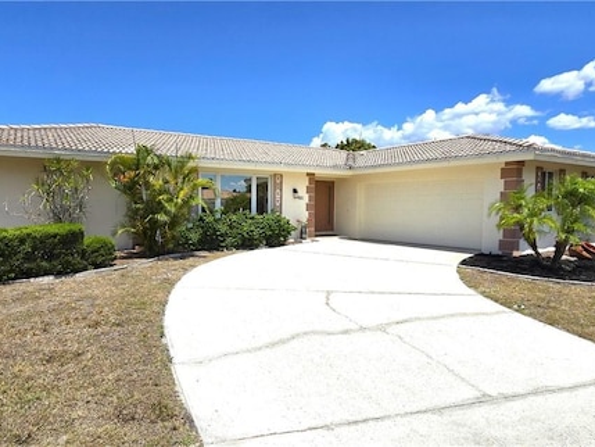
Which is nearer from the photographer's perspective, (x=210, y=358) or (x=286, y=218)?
(x=210, y=358)

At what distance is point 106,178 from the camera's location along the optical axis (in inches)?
456

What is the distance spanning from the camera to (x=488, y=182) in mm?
12884

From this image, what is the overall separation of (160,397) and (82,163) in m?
9.87

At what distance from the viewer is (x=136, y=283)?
736cm

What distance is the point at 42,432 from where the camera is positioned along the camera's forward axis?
2.74m

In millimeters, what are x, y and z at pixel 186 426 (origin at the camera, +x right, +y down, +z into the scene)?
(-797, 1450, 2874)

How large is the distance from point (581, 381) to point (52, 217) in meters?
11.2

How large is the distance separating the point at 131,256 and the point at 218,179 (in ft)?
13.7

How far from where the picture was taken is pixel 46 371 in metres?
3.71

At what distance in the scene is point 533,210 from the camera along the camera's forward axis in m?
8.77

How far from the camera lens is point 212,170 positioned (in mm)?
13495

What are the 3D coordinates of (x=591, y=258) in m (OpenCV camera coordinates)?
(7.43, 0.89, 10.66)

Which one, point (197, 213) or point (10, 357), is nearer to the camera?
point (10, 357)

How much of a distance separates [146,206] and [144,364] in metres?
7.34

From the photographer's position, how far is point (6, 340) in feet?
14.7

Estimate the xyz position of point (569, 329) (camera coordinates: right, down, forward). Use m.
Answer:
(3.44, 1.35, 5.33)

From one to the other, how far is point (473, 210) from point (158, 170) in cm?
981

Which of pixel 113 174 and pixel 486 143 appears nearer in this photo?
pixel 113 174

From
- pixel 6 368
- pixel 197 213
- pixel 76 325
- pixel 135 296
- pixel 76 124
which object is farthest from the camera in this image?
pixel 76 124

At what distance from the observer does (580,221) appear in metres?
8.71

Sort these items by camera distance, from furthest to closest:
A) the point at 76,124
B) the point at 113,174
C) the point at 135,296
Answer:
1. the point at 76,124
2. the point at 113,174
3. the point at 135,296

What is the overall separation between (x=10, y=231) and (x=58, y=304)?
2910mm
